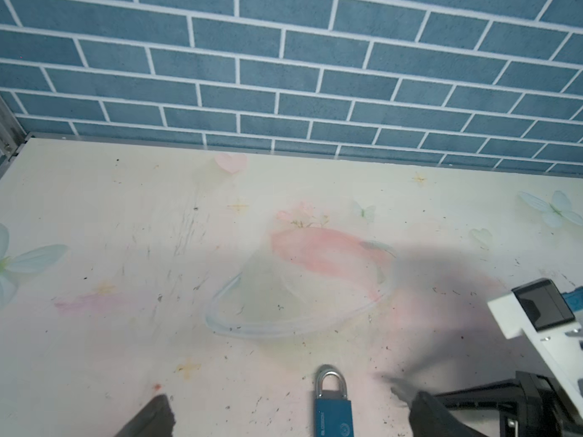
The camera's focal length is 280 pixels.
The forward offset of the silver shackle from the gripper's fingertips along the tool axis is 15.7 cm.
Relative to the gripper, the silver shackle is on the right.
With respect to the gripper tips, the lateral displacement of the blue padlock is 4.5 cm right.
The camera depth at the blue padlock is 28.2 cm.
